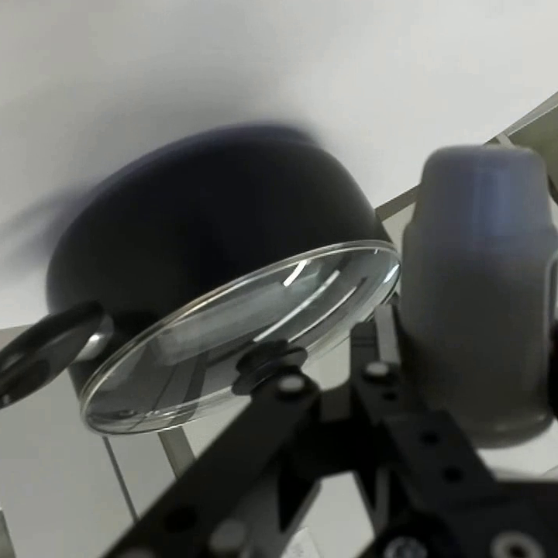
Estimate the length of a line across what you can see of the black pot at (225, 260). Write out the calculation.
Actual span ≈ 18.6 cm
Edge pixels: (100, 189), (218, 407)
Span in pixels = √((218 - 100)² + (407 - 189)²) = 248 px
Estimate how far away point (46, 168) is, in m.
0.320
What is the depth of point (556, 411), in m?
0.152
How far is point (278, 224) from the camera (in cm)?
33.6
